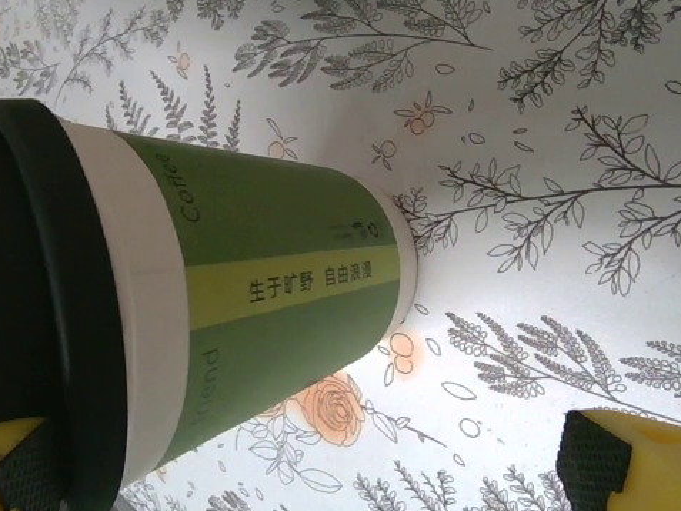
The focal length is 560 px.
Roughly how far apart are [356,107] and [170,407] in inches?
4.85

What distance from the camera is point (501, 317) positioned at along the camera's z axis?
0.537 ft

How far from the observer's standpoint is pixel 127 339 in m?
0.090

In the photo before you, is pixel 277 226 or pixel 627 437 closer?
pixel 627 437

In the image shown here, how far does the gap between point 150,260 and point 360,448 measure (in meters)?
0.133

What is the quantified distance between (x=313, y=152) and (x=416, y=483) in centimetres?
11.9

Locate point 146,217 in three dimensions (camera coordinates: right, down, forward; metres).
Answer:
(-0.035, -0.007, 0.097)

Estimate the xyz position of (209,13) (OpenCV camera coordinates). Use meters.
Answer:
(-0.057, -0.105, 0.232)

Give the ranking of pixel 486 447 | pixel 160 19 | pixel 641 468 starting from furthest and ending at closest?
pixel 160 19 > pixel 486 447 > pixel 641 468

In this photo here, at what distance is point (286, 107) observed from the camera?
20.9cm

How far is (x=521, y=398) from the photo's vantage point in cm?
16.3

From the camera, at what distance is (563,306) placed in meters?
0.153

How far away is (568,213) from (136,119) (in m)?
0.215

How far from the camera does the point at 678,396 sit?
138 mm

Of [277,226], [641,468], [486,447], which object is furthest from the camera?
[486,447]

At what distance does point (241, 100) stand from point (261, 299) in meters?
0.132

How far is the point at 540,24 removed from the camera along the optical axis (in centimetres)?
14.8

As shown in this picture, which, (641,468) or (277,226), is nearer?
(641,468)

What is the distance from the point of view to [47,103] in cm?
34.0

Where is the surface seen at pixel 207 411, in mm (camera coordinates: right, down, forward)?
(-26, 31, 111)

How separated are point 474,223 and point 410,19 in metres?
0.067

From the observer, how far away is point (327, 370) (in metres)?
0.155
